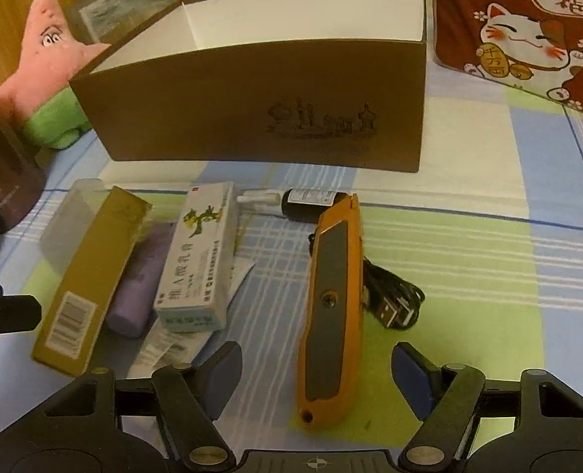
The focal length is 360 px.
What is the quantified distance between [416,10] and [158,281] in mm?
418

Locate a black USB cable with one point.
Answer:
(391, 300)

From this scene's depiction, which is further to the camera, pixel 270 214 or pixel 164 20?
pixel 164 20

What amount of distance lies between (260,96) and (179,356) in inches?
7.86

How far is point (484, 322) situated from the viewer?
204 mm

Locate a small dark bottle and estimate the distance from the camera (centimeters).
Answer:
(305, 203), 26.7 centimeters

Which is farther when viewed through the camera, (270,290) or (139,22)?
(139,22)

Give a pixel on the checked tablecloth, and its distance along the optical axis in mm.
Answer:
(540, 265), 219 mm

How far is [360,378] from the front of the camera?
199 millimetres

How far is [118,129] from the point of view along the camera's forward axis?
1.151 ft

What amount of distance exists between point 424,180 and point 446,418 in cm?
25.3

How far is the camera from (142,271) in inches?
9.92

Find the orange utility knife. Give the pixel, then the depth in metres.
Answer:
[328,309], 0.200 metres

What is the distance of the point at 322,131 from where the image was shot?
11.40 inches

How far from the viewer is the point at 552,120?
1.036 ft

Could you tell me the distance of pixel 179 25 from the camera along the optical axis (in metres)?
0.458

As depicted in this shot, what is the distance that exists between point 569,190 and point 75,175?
53.8cm

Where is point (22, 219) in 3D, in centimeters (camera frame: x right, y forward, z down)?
(-34.2, 37.7, -2.8)

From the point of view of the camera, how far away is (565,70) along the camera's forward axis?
0.297 m

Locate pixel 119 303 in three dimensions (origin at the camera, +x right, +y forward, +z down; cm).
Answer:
(-11.9, 23.2, 4.4)
